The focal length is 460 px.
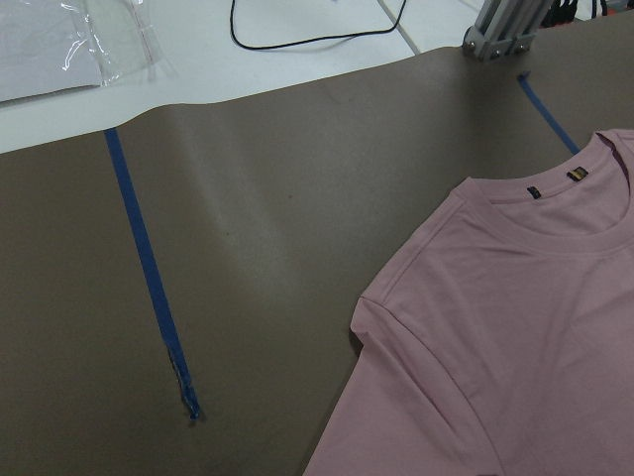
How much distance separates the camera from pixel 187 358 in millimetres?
314

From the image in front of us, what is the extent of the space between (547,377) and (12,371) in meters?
0.367

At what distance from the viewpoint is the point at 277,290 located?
0.344m

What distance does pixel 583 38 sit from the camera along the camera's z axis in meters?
0.526

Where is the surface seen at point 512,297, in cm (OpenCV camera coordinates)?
(15.2, 4.5, 36.0)

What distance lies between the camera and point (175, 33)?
61.0cm

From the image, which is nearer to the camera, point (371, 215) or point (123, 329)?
point (123, 329)

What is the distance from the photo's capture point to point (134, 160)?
1.263 feet

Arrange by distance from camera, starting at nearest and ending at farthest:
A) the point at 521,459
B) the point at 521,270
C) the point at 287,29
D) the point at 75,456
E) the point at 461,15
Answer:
the point at 75,456 → the point at 521,459 → the point at 521,270 → the point at 287,29 → the point at 461,15

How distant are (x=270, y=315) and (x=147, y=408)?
0.329 ft

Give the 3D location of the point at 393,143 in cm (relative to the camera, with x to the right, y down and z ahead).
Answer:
(7.0, -9.0, 42.4)

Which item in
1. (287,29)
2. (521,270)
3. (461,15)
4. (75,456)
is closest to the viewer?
(75,456)

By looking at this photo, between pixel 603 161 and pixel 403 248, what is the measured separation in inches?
9.09

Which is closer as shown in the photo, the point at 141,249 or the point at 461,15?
the point at 141,249

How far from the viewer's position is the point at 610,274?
1.245 ft

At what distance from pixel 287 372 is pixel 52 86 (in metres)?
0.459

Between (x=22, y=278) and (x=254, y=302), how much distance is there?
16.6 cm

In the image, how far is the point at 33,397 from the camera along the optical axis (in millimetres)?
293

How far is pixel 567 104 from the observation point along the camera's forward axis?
18.54 inches

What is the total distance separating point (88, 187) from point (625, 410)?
1.433 feet

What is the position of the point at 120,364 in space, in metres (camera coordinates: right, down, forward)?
(-0.132, 0.083, 0.308)

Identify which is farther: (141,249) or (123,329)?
(141,249)

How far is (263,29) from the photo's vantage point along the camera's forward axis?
63.4cm
